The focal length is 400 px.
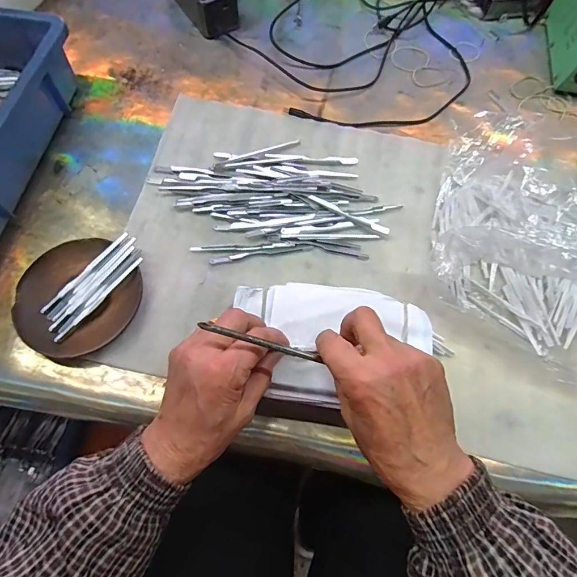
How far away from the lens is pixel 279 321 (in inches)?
13.23

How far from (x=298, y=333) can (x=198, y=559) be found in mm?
246

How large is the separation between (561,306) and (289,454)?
0.289 meters

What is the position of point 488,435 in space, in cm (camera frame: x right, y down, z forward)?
(17.1, 12.5, 34.8)

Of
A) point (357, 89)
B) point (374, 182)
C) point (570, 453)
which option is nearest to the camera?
point (570, 453)

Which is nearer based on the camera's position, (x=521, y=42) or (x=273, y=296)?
(x=273, y=296)

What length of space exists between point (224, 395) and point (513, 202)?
1.176 ft

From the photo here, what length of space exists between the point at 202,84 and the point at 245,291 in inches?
12.02

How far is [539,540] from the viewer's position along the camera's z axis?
237 mm

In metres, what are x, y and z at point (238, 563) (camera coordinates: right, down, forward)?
(-0.049, 0.266, 0.400)

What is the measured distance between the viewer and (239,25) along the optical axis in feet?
1.745

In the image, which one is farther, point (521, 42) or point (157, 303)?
point (521, 42)

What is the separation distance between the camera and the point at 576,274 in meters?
0.288

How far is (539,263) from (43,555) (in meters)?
0.397

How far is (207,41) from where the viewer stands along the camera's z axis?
527 millimetres

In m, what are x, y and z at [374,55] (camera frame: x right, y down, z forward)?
(0.113, -0.306, 0.512)

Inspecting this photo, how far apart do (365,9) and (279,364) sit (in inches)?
20.61

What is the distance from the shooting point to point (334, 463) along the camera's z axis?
1.144 feet

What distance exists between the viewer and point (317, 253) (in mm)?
404

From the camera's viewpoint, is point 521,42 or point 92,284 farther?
point 521,42

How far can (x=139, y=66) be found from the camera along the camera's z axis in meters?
0.505

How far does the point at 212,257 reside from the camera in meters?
0.402

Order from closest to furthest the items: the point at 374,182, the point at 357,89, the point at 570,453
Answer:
the point at 570,453, the point at 374,182, the point at 357,89
